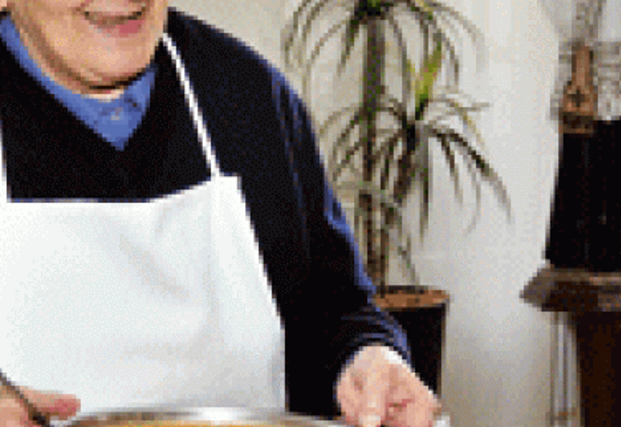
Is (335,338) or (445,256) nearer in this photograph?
(335,338)

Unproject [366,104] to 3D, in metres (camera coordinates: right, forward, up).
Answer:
(0.13, 3.55, 0.26)

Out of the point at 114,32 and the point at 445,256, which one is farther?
the point at 445,256

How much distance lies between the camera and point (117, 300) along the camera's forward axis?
161 centimetres

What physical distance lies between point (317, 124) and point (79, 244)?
211cm

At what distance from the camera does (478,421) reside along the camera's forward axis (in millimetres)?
4252

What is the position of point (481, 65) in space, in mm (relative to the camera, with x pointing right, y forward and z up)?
(476, 4131, 412)

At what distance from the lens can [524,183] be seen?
433 cm

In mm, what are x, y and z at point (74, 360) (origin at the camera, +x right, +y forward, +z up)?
(-248, 1596, -154)

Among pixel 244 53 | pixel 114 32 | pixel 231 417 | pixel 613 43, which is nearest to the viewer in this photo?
pixel 231 417

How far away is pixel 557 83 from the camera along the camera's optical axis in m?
3.77

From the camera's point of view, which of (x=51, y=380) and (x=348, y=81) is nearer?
(x=51, y=380)

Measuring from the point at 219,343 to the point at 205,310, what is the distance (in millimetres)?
41

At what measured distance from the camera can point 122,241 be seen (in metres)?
1.59

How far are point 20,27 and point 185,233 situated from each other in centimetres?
28

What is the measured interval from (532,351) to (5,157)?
3.05m

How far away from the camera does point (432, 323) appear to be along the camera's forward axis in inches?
137

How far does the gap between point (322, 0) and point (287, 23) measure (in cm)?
10

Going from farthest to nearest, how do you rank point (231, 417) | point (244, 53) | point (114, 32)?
point (244, 53) → point (114, 32) → point (231, 417)

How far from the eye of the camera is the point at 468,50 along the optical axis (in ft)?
13.4

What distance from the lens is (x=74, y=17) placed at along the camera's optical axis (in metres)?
1.49

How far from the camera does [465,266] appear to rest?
13.6 ft

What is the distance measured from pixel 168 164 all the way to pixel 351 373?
0.99 feet
